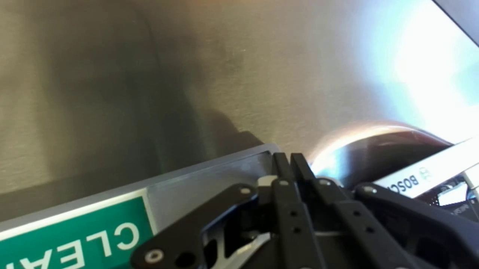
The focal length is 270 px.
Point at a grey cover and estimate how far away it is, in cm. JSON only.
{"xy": [209, 183], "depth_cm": 16.6}
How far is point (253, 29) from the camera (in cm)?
25.5
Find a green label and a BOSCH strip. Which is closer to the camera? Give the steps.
Green label: at (93, 233), depth ≈ 13.7 cm
BOSCH strip: at (405, 183), depth ≈ 19.6 cm
Compare the depths: 13.7 < 19.6
Answer: green label
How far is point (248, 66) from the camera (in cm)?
23.1
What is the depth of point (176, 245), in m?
0.09
